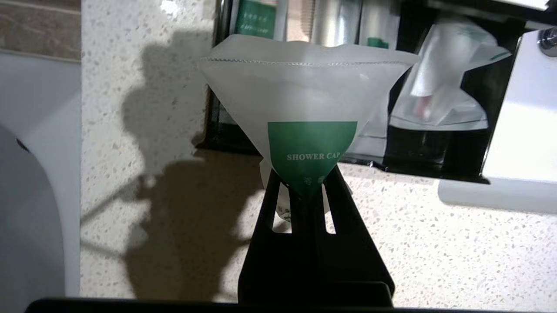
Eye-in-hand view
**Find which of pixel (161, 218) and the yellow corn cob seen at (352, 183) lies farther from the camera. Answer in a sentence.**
I can't answer that: there isn't a yellow corn cob in the photo.

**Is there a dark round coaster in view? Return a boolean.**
False

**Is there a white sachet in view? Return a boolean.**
True

